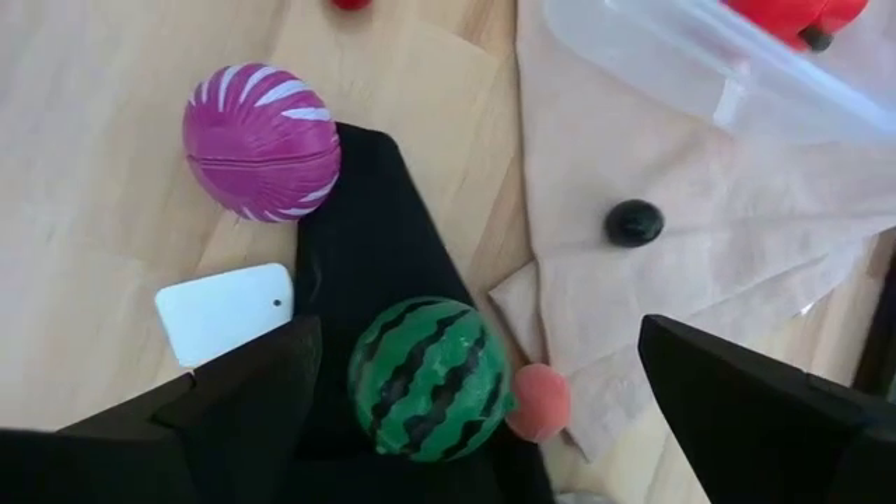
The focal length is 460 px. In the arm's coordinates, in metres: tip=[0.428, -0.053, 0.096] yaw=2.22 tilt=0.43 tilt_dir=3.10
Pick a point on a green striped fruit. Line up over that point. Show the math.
Green striped fruit: pixel (427, 378)
Spot straight below the gripper: (423, 299)
Gap right in the image: about -0.002 m
Gap up in the image: about -0.025 m
Image right, in the arm's axes = (cos(yaw), sin(yaw)) = (cos(2.22), sin(2.22)) = (-0.605, 0.797)
Image up, in the arm's axes = (-sin(yaw), cos(yaw)) = (-0.797, -0.605)
Move = gap right * image right + gap up * image up = -0.002 * (-0.605, 0.797) + (-0.025) * (-0.797, -0.605) = (0.021, 0.014) m
Target = tip + move = (0.428, -0.053) + (0.021, 0.014) = (0.449, -0.039) m
Length of the move = sqrt(0.021^2 + 0.014^2) = 0.025 m
Lined up before moving (within 0.02 m)? 0.025 >= 0.02, so no
